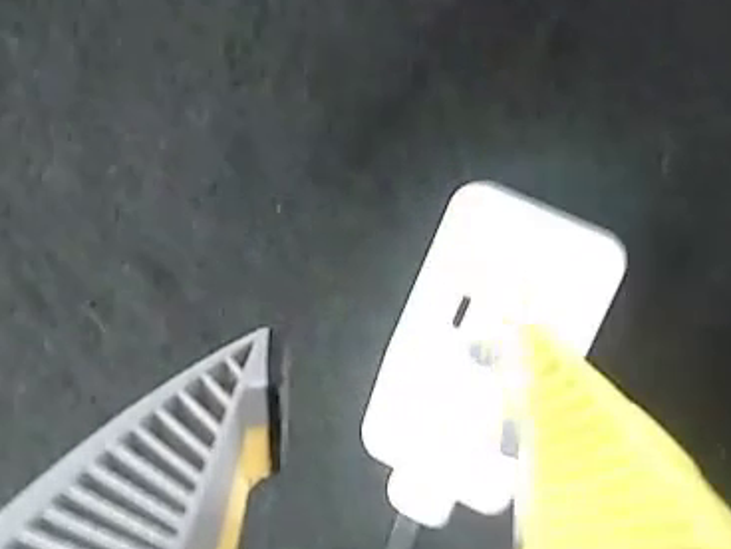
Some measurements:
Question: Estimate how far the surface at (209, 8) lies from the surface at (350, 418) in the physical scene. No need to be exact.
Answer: 3 in

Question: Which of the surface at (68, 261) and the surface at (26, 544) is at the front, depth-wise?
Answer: The surface at (26, 544)

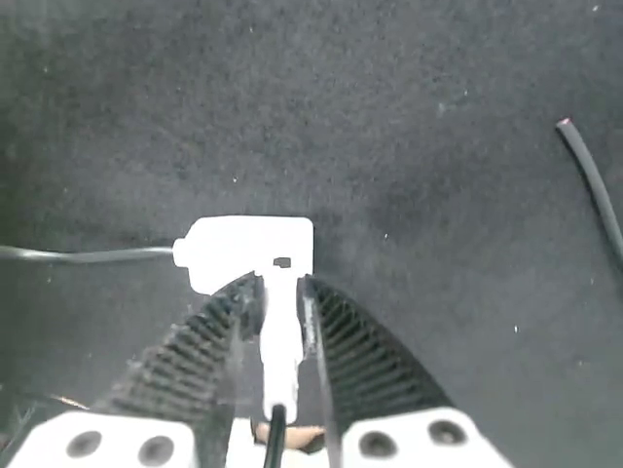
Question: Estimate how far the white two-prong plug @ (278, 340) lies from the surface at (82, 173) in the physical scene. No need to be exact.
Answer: 4 in

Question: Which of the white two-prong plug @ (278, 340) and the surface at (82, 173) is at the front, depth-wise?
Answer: The white two-prong plug @ (278, 340)

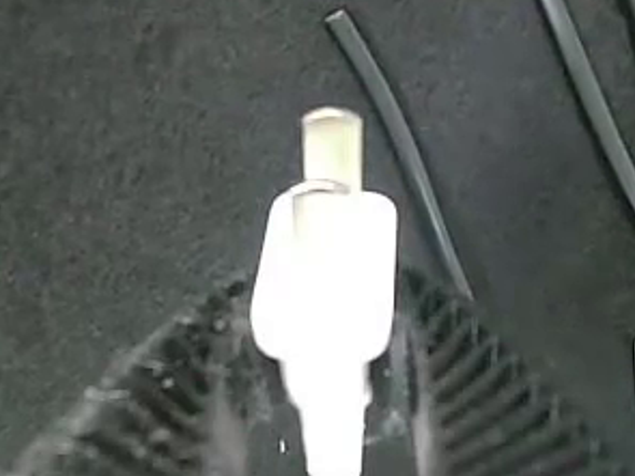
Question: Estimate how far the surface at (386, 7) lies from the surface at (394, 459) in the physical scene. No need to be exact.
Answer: 4 in

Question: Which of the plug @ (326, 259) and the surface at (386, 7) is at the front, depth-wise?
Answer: The plug @ (326, 259)

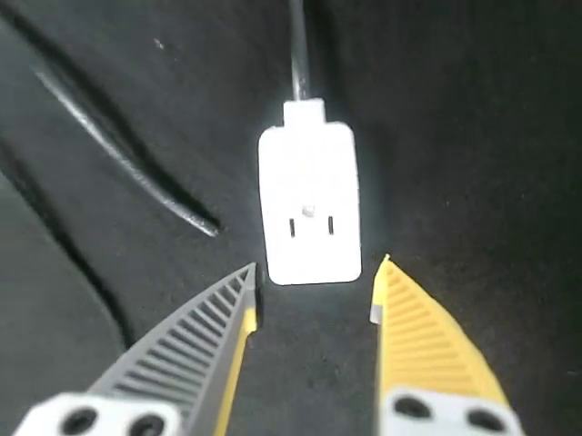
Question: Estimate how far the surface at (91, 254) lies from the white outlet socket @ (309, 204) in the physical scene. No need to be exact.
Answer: 4 in

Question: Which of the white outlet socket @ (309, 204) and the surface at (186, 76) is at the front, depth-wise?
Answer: The white outlet socket @ (309, 204)

